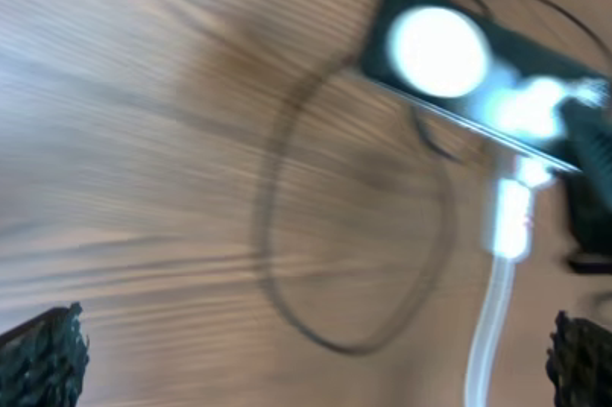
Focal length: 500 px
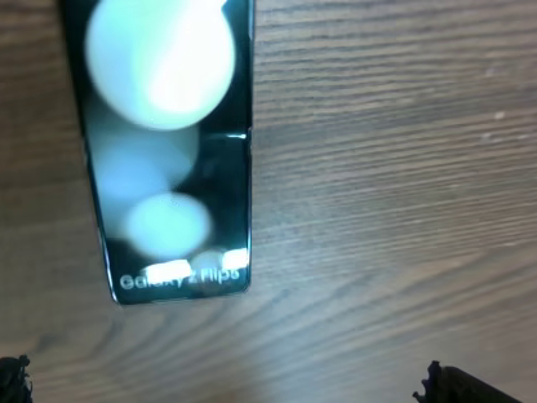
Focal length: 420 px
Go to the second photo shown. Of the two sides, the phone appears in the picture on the left.
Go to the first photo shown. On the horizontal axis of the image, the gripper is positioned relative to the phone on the left.
